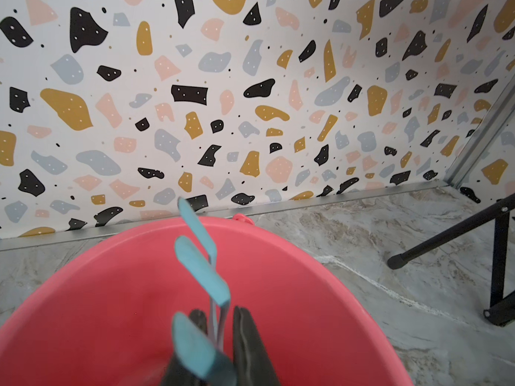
Query: sideways move needed to align with the bucket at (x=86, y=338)? (in centimeters)
Result: 9.1 left
Query: How far is the bucket from the tool's pointing line, up or down, in the wrist camera image? (in centimeters)
Result: 7.7 down
Query: Distance the end effector must still advance to come level with the bucket? (in centimeters) Leave out the unit.
Result: 4.3
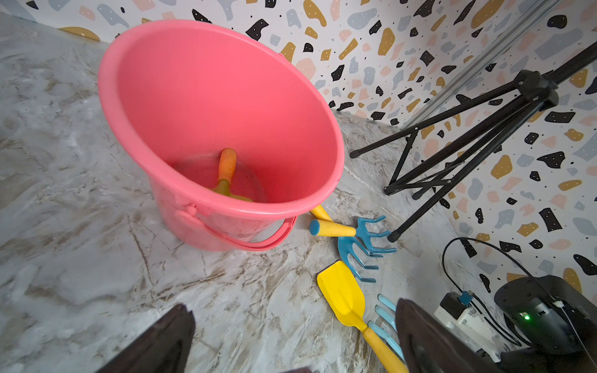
Query: sideways move needed to align with the bucket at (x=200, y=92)? (in centimeters)
Result: 11.5 left
Query: How far is the bucket from the tool's pointing line, up or down, in the wrist camera image? (in centimeters)
Result: 7.7 up
Query: Distance the end effector must still advance to come level with the bucket? (in centimeters) Leave out the unit.
Result: 21.5
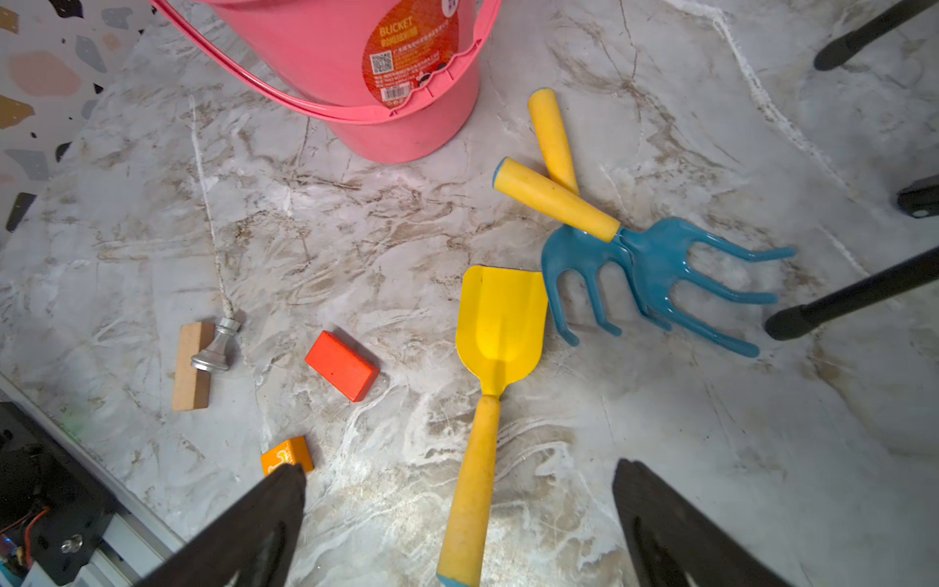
Query: sideways move needed to align with the yellow plastic scoop? (in centimeters)
Result: 3.3 right
Query: Distance the end effector must still advance to come level with the yellow plastic scoop? (in centimeters) Leave out the unit.
Result: 18.1
